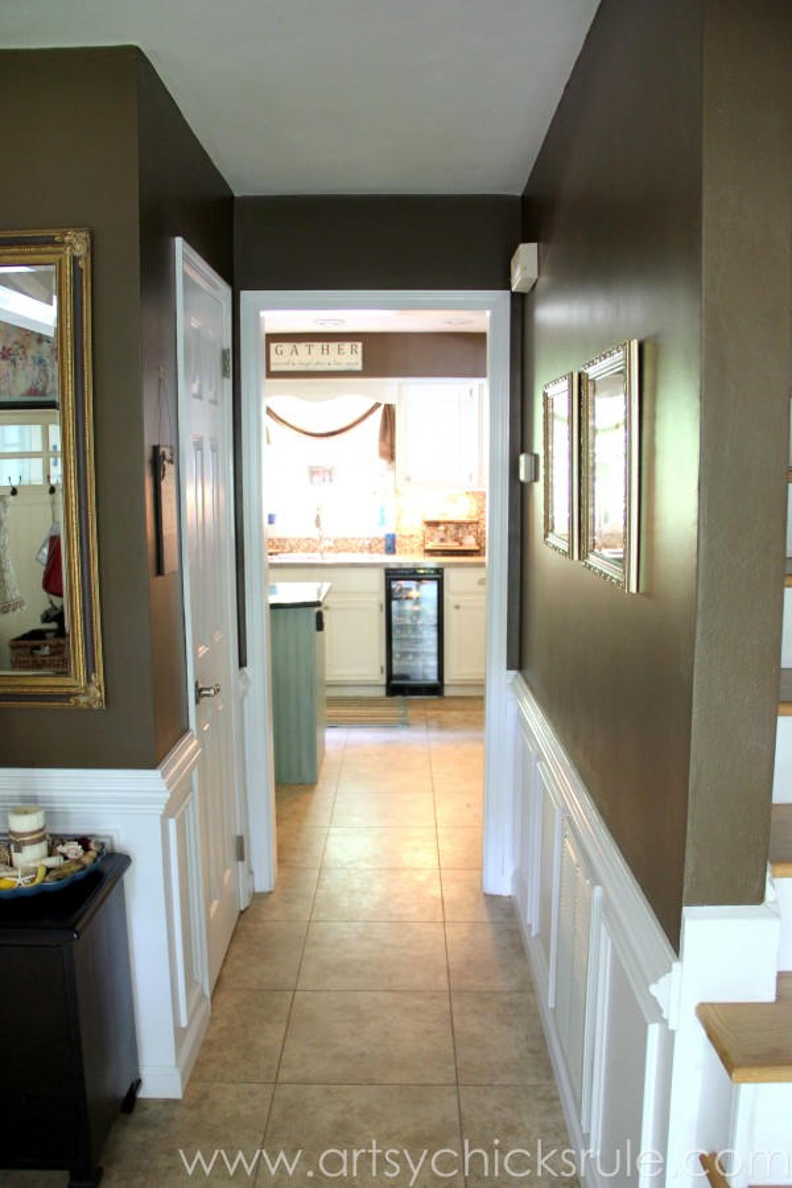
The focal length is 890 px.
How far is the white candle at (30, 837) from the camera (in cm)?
199.7
